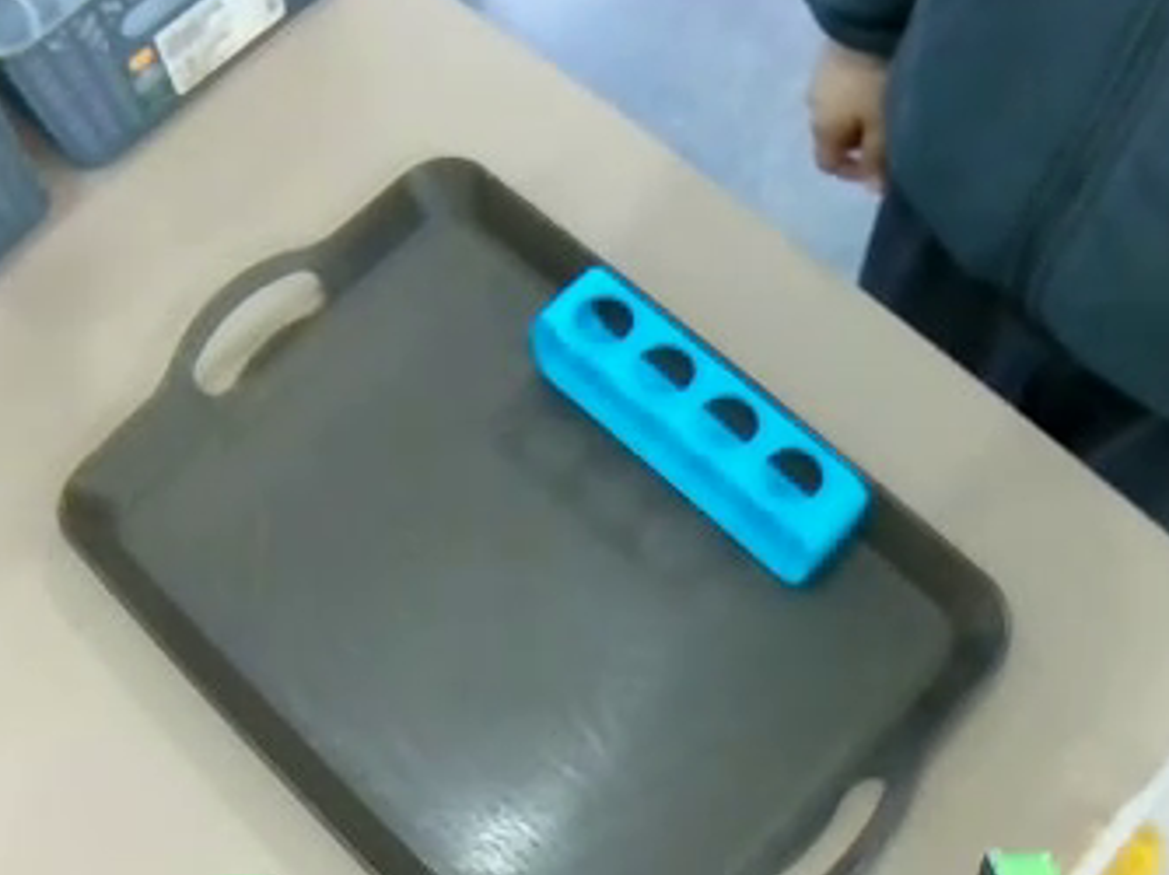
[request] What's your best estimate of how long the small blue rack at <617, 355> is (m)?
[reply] About 0.17 meters.
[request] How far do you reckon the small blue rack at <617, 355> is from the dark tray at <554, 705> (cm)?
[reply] About 16 centimeters.
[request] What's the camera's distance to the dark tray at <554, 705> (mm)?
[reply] About 578 millimeters.
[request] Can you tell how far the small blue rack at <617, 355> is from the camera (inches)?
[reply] About 23 inches.
